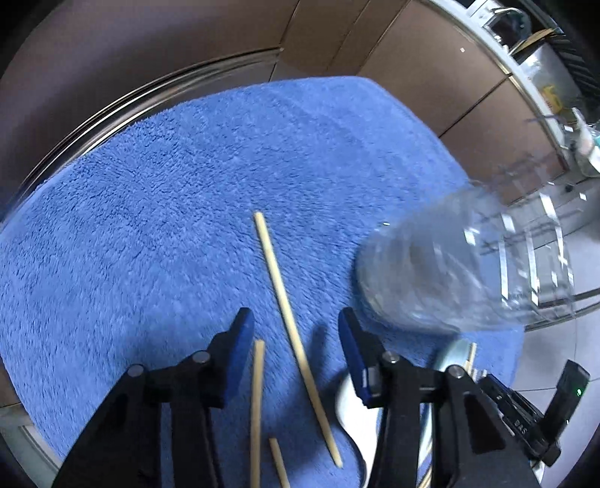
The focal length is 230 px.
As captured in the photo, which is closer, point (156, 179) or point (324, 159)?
point (156, 179)

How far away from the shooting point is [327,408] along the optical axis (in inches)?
5.12

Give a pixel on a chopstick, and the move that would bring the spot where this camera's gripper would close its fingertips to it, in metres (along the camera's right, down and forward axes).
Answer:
[285, 301], offset (-0.007, -0.006, 0.007)

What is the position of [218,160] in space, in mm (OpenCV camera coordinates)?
(-60, -70, 158)

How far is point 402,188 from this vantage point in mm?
224

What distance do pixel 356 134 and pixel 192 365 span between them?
10.01 inches

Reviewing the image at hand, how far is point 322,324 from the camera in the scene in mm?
148

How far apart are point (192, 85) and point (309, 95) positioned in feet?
0.647

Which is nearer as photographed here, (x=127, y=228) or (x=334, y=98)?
(x=127, y=228)

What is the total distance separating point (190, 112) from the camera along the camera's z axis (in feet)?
0.535

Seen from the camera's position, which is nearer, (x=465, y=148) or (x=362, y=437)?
(x=362, y=437)

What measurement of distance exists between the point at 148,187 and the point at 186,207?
0.035 meters

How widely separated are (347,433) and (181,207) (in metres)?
0.189

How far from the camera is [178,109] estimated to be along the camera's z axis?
0.160m

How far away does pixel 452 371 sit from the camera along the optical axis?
6.4 centimetres

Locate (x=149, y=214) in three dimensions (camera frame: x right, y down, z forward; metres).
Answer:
(-0.098, -0.025, 0.129)

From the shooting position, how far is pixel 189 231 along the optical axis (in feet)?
0.446

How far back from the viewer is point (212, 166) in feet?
0.509
